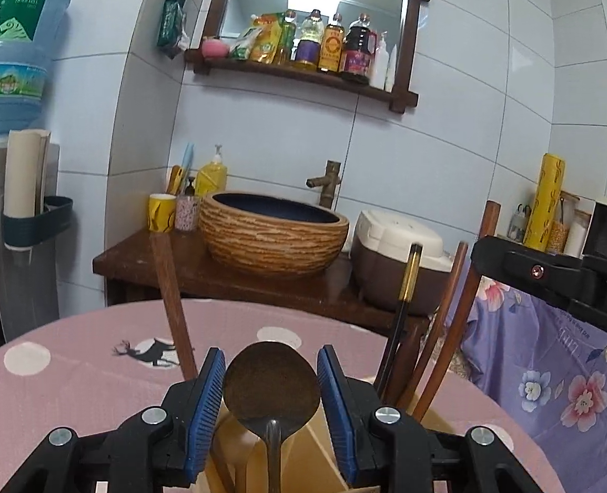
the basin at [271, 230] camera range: 0.66 m
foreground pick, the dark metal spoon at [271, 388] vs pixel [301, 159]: the dark metal spoon at [271, 388]
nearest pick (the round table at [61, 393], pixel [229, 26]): the round table at [61, 393]
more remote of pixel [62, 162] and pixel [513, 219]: pixel [513, 219]
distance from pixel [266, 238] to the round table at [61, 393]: 0.48 m
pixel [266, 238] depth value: 0.66 m
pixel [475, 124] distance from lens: 1.03 m
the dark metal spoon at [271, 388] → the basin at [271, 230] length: 0.56 m
